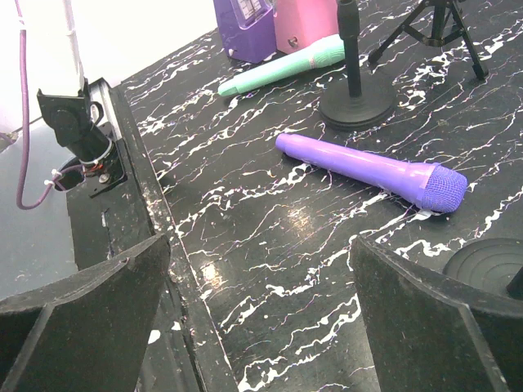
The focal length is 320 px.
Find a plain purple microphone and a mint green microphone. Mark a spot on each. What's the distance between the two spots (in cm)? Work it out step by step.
Plain purple microphone: at (433, 187), depth: about 30.9 cm
Mint green microphone: at (325, 52), depth: about 51.9 cm
Difference in the image plane: about 23.6 cm
Depth difference = 51.9 - 30.9 = 21.0 cm
Total distance = sqrt(difference in the image plane^2 + depth difference^2) = sqrt(23.6^2 + 21.0^2) = 31.6 cm
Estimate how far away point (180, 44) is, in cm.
78.3
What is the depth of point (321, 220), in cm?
37.6
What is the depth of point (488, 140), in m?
0.370
